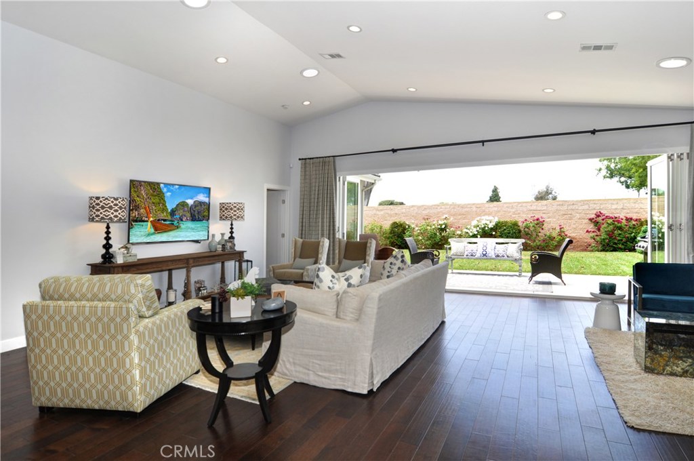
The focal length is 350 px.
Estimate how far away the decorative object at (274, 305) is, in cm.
247.1
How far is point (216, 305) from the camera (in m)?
2.325
